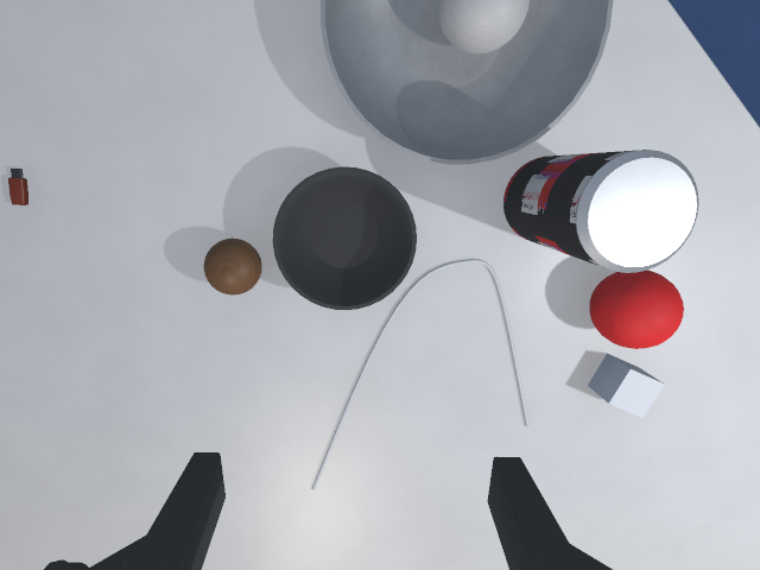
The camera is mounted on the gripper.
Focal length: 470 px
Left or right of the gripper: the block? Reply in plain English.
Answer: To line up with the block, the gripper must shift right.
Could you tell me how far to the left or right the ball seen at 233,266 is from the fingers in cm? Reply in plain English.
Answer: Taken left-right from the claw, the ball seen at 233,266 is located 8.8 cm left.
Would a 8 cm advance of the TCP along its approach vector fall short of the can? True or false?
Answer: True
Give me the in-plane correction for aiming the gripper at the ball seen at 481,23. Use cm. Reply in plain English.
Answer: The end effector points straight at the ball seen at 481,23 after shifting 7.5 cm right and 13.4 cm up.
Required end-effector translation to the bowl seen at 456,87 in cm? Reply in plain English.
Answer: The three-part move needed to put the fingertips on the bowl seen at 456,87 is 7.2 cm right, 9.9 cm up and 28.1 cm forward.
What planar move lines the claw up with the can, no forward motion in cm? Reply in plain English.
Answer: Lining the jaws up with the can requires a translation of 13.1 cm right and 3.7 cm up.
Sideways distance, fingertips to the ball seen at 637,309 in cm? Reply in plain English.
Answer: The off-center distance of the ball seen at 637,309 from the gripper centerline is 19.9 cm right.
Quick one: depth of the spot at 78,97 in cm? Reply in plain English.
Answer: The z-distance from the camera to the spot at 78,97 is 34.3 cm.
